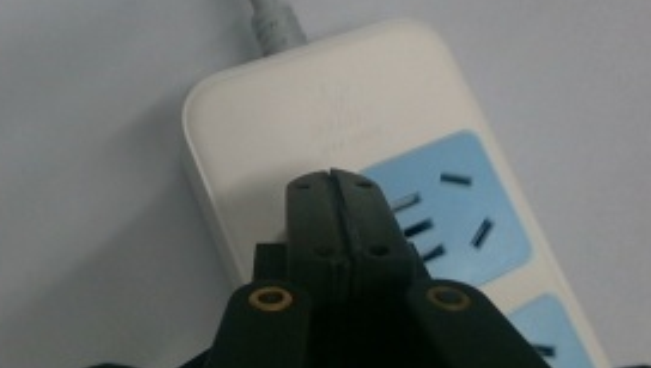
In camera coordinates, the point at <599, 182> has a depth of 0.17 meters.
With the point at <128, 178> set to zero depth, the point at <554, 125> sits at 0.04 meters.
From the camera's viewpoint, the closer of the point at <266, 213> and the point at <333, 357> is the point at <333, 357>.
Seen from the camera, of the point at <470, 68> and the point at <211, 259> the further one is the point at <470, 68>.
The point at <128, 178> and the point at <470, 68> sit about 0.11 meters from each other.
